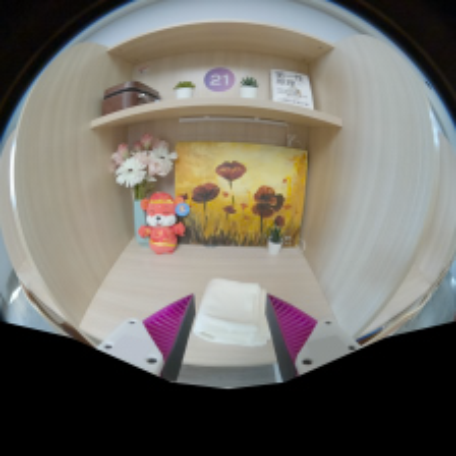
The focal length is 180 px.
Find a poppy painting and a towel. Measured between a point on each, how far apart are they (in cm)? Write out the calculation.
Poppy painting: at (237, 192), depth ≈ 63.5 cm
Towel: at (231, 312), depth ≈ 39.8 cm
Gap in the image plane ≈ 33.4 cm
Depth gap = 63.5 - 39.8 = 23.7 cm
Straight-line distance = √(gap in the image plane² + depth gap²) = √(33.4² + 23.7²) = 41.0 cm
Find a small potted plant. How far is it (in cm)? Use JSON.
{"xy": [184, 88], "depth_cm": 38.3}
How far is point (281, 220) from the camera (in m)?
0.67
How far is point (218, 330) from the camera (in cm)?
35.2
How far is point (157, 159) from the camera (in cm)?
52.6
